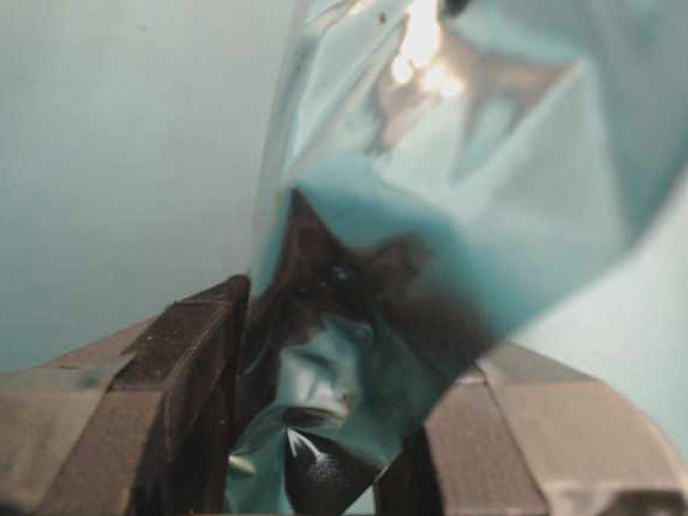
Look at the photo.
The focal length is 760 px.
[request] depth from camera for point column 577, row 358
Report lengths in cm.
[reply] approx. 18.3 cm
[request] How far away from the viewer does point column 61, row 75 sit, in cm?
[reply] approx. 19.4 cm
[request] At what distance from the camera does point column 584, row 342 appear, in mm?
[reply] approx. 181 mm
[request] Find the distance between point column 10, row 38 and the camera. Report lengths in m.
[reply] approx. 0.198 m
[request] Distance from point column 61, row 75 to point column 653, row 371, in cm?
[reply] approx. 16.4 cm
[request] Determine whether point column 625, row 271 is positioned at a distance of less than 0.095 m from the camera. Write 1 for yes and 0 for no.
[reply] 0
